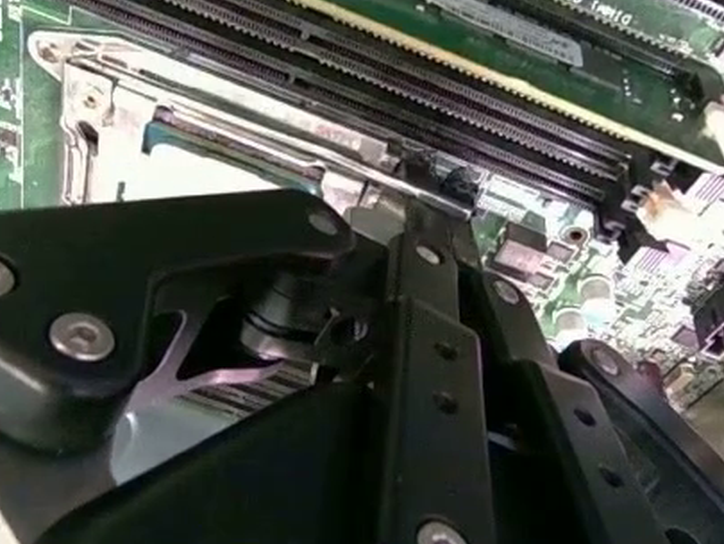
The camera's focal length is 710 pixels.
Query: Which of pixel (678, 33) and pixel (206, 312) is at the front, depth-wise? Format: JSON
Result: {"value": "pixel (206, 312)"}
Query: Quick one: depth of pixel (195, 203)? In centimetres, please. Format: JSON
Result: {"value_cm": 10.0}
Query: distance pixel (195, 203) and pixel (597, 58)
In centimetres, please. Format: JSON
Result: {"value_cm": 7.3}
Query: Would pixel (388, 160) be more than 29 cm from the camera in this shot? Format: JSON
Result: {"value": false}
